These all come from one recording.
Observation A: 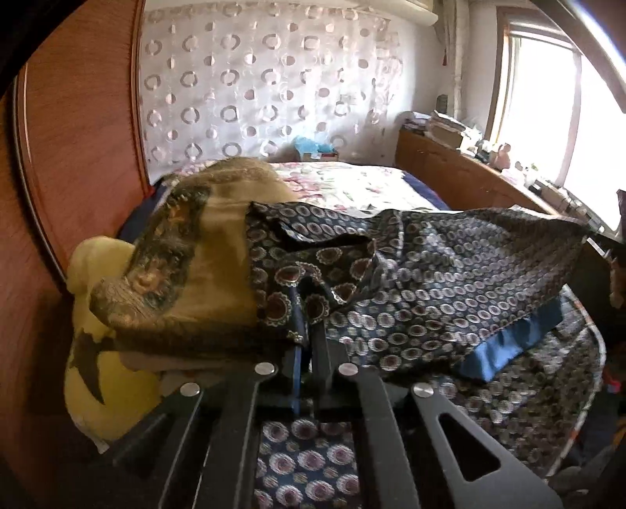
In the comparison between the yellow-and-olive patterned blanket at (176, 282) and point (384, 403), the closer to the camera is point (384, 403).
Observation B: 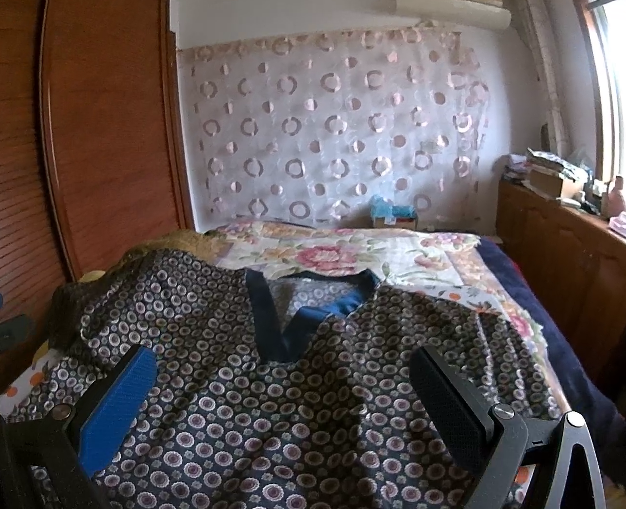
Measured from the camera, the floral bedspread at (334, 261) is 120.1 cm away.
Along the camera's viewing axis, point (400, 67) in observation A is 143.6 cm out.
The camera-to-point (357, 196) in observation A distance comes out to 100.8 cm.
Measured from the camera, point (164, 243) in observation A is 20.9 cm away.
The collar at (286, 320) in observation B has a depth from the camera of 40.6 cm.
